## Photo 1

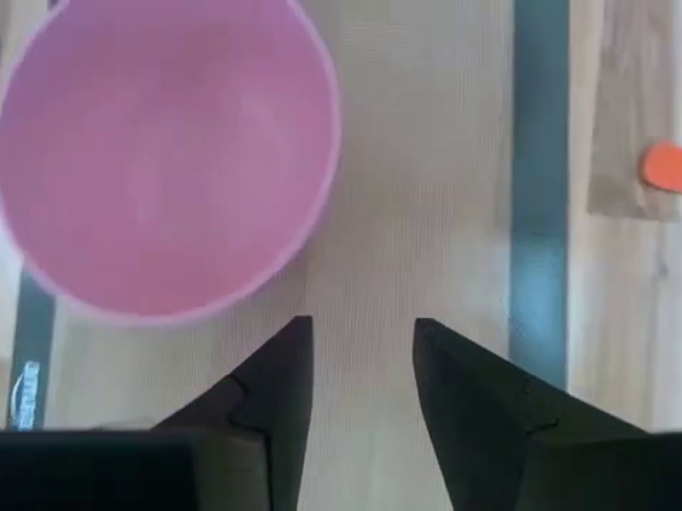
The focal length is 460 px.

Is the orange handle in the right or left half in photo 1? Right.
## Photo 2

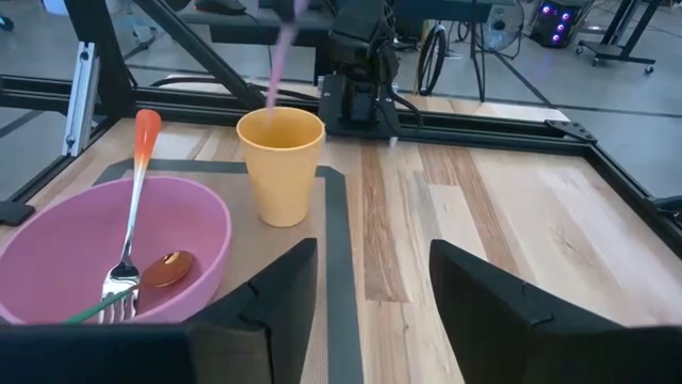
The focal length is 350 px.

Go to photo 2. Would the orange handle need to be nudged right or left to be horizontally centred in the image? Right.
